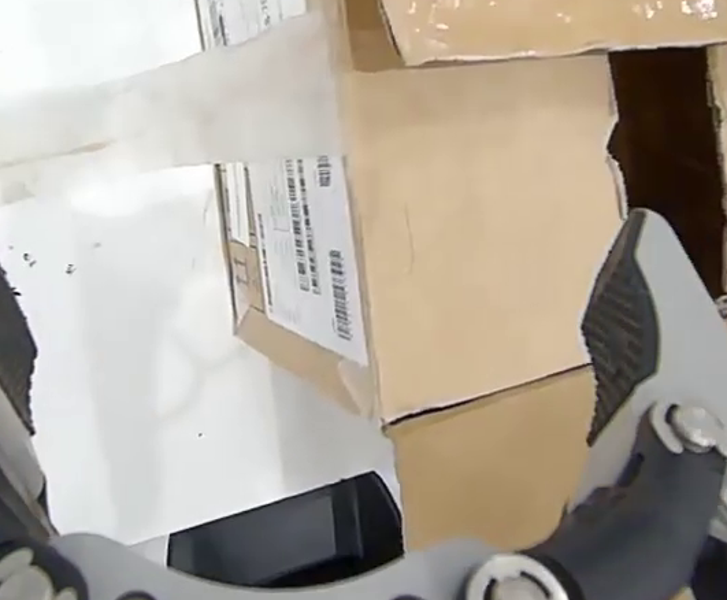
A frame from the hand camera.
| the spot at pixel 148,443/the spot at pixel 348,71 farther from lens | The spot at pixel 148,443. |
| distance from the spot at pixel 286,236 to the box at 509,197 | 3.6 inches. |
| range the spot at pixel 504,270 to the spot at pixel 148,443 | 8.5 inches. |
| distance between the spot at pixel 596,66 and the spot at pixel 468,444 | 6.2 inches. |
| the spot at pixel 270,71-the spot at pixel 286,236 closer to camera | The spot at pixel 270,71. |
| 3D dist the spot at pixel 270,71 to the spot at pixel 348,71 | 1.6 inches. |
